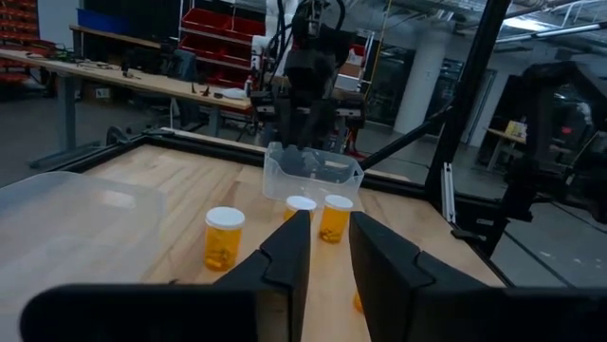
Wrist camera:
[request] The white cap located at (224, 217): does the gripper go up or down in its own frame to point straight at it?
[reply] Shift down.
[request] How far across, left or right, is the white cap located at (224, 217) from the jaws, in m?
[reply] 0.108 meters to the left, roughly.
